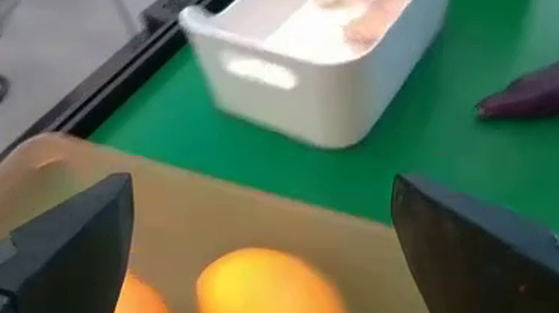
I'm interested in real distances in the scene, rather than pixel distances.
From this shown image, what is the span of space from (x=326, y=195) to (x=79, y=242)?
25.7 centimetres

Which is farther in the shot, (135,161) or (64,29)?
(64,29)

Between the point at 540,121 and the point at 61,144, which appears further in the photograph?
the point at 540,121

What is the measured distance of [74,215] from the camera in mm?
80

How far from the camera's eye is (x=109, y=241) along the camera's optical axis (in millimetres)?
88

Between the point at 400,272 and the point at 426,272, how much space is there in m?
0.140

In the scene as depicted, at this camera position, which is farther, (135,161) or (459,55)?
(459,55)

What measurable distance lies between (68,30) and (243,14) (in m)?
2.037

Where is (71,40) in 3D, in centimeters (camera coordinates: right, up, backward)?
(-93.3, 52.2, -208.1)

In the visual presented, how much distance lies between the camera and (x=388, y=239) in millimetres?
222

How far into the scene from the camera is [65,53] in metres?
2.006

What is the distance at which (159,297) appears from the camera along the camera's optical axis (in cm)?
25.4

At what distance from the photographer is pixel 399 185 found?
0.110 metres

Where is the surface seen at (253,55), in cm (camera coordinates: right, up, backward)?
(-1.7, 6.3, -30.4)

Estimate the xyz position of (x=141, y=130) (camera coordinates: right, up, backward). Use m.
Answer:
(-0.110, 0.020, -0.380)

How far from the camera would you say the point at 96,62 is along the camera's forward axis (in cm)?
193.6

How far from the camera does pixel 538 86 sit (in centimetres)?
33.3

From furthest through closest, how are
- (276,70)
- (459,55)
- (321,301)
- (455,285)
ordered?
(459,55), (276,70), (321,301), (455,285)

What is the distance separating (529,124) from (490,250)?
11.66 inches

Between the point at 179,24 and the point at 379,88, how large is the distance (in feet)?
0.698

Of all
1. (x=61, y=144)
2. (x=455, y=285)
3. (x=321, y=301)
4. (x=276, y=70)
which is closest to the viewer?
(x=455, y=285)

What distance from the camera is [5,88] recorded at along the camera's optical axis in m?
1.882
